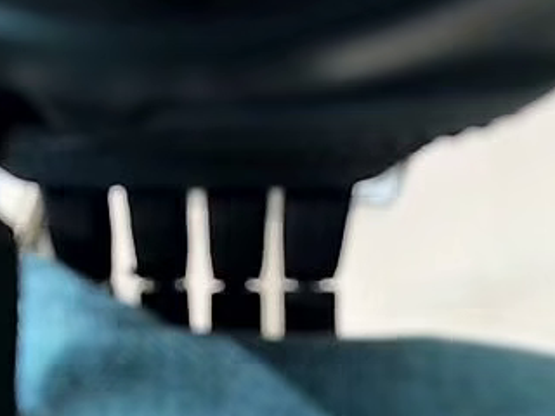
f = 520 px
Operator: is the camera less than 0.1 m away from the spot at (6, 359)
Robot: Yes.
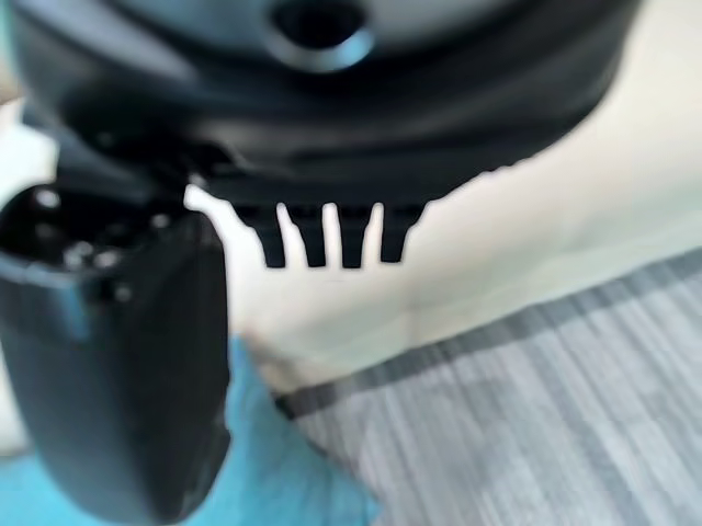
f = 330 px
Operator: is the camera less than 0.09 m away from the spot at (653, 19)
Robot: No.
